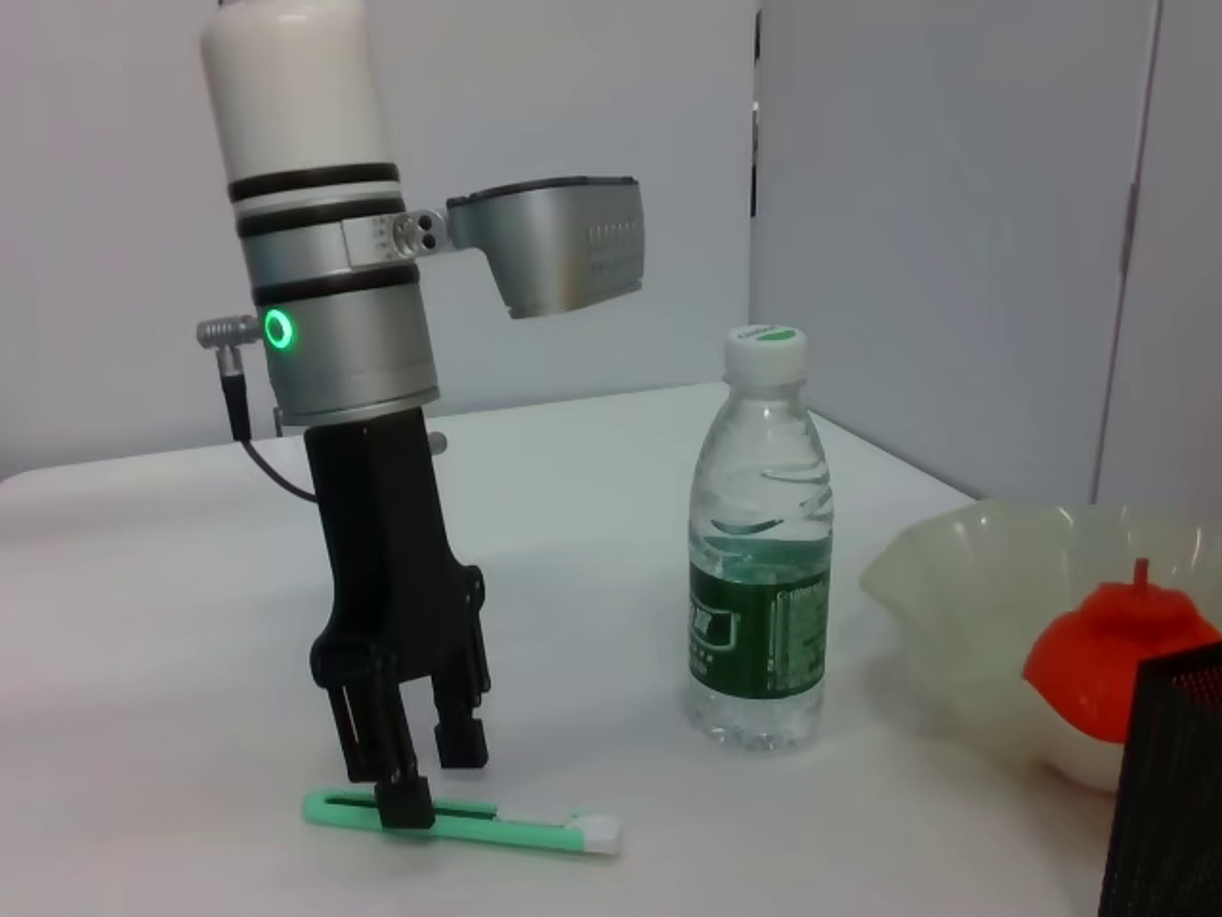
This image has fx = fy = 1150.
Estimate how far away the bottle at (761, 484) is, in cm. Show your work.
True size: about 18.0 cm
Endpoints: (752, 747), (768, 326)
Apparent size = sqrt((768 - 752)^2 + (747 - 326)^2) = 421 px
Depth = focal length * true size / apparent size = 1150 * 18.0 / 421 = 49.2 cm
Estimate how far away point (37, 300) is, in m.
0.829
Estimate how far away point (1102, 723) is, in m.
0.458
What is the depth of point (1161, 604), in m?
0.473
